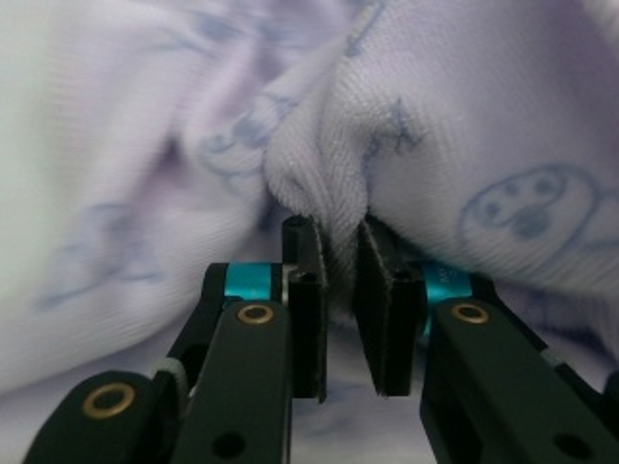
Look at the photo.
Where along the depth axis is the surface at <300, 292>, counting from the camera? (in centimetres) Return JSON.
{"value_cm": 7.9}
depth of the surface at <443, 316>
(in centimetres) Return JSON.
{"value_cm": 7.2}
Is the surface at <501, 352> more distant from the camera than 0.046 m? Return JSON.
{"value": true}
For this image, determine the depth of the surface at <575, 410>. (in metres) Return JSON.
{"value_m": 0.053}
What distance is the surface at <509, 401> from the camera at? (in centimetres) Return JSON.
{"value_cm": 5.5}
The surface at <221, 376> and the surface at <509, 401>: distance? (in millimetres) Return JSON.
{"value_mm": 38}
